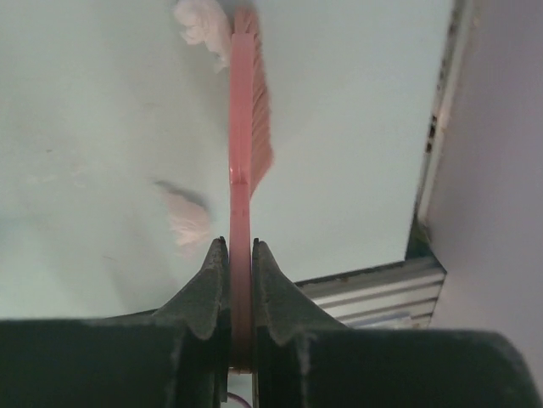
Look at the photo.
What's the z-distance of the spot at 473,100 from the camera? Round it.
~0.31 meters.
What distance is there between the spot at 473,100 and the spot at 534,266? Round it.
~0.14 meters.
Estimate the real-world distance between the spot at 333,167 and the spot at 199,212. Round it.
~0.12 meters.
How far away from the viewer does the spot at 102,233 sit? Round it.
~0.30 meters.
